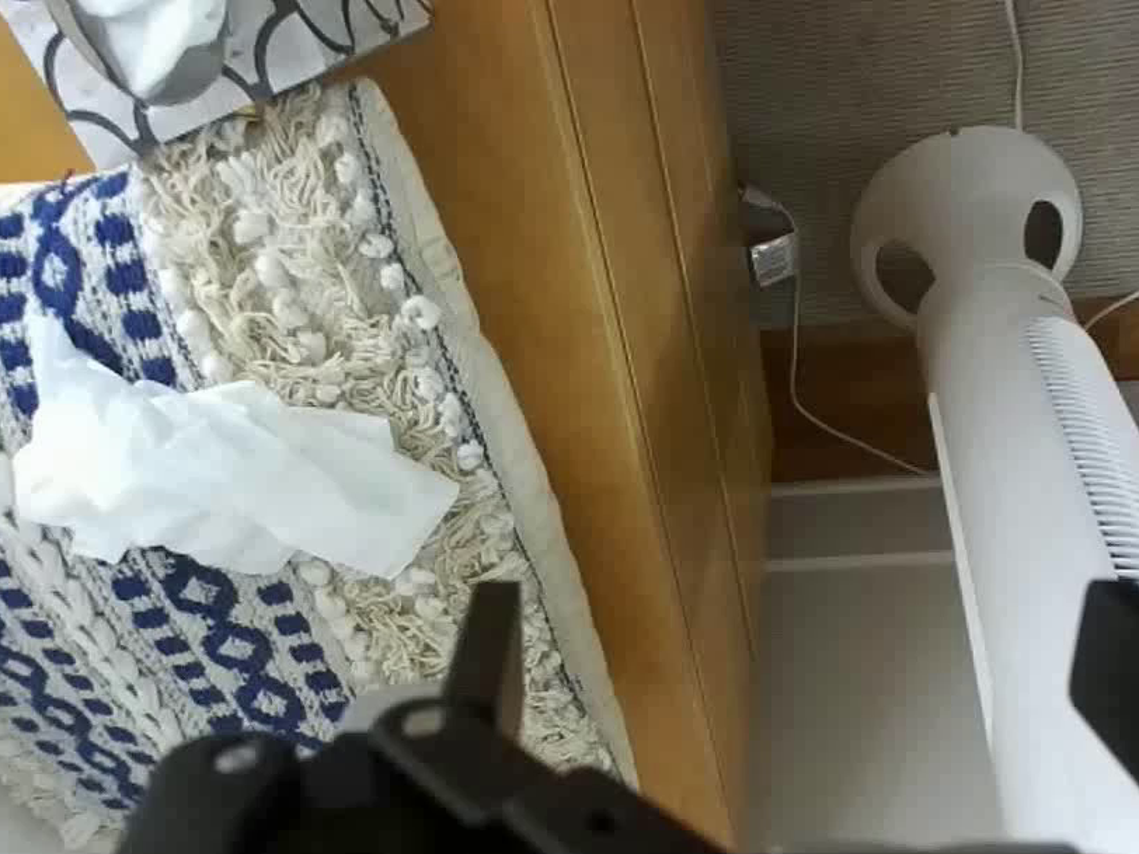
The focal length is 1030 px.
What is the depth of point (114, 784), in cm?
66.3
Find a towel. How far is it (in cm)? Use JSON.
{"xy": [220, 478], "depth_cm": 43.4}
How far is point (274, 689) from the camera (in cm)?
57.1
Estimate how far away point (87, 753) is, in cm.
64.4
